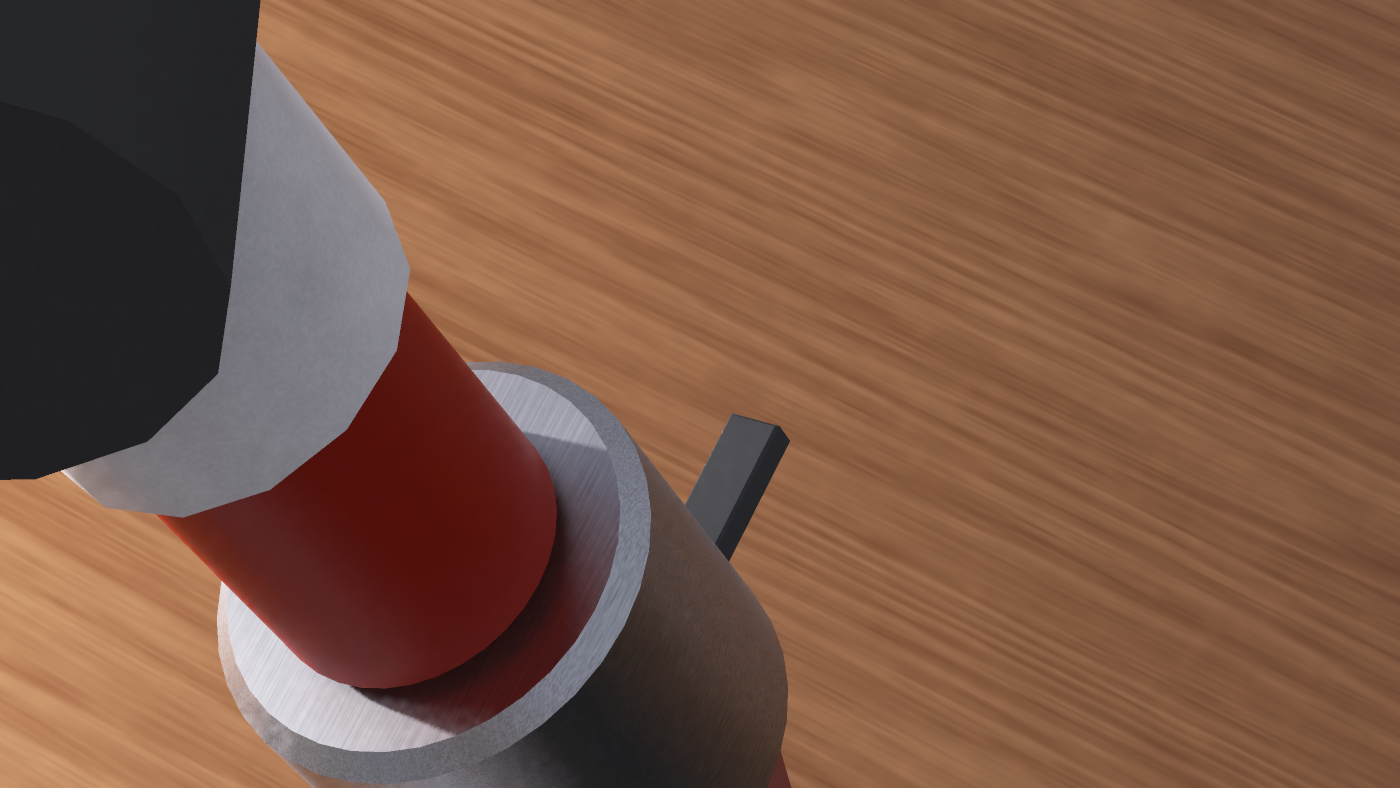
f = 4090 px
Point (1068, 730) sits 94 cm from the camera.
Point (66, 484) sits 99 cm from the camera.
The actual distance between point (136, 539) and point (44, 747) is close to 6 cm.
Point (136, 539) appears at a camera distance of 98 cm.
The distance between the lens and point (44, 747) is 94 cm.
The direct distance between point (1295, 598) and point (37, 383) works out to 52 cm.
